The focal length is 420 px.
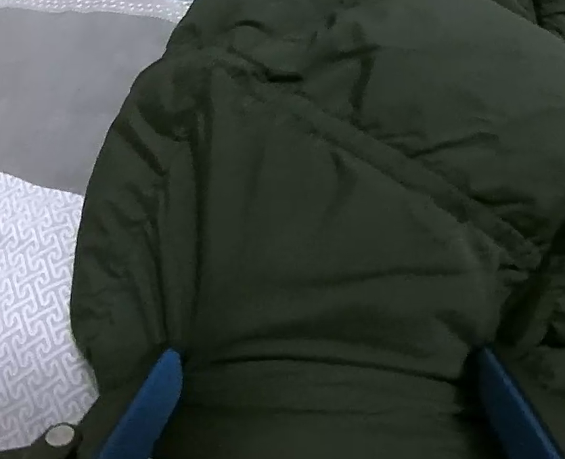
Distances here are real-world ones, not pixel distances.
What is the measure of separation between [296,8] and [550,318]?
0.13m

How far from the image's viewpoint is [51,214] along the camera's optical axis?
16.5 cm

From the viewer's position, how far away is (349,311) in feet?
0.34

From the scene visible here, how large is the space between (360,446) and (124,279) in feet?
0.26

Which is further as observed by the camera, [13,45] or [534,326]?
[13,45]

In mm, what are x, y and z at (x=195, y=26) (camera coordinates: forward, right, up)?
(145, -35, 77)

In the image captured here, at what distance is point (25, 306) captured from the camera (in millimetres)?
141

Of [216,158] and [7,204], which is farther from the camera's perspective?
[7,204]

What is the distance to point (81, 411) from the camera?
4.98 inches

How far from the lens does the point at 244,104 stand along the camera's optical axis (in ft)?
0.40

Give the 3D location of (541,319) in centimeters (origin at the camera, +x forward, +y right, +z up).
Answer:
(10.0, 7.2, -2.6)

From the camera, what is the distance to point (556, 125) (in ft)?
0.34

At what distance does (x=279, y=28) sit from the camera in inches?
5.16

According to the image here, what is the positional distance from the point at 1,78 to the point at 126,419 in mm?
237

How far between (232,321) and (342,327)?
0.03m

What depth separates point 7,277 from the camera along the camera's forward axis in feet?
0.48

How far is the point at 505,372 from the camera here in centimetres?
8.5

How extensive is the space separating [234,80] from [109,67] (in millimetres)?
143

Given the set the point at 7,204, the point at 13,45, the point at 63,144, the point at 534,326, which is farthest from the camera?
the point at 13,45

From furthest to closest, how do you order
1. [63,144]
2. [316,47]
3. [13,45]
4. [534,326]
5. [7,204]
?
[13,45]
[63,144]
[7,204]
[316,47]
[534,326]

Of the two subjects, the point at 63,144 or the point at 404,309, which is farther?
the point at 63,144

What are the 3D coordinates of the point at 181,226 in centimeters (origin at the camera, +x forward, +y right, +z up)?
(11.6, -2.9, 0.1)
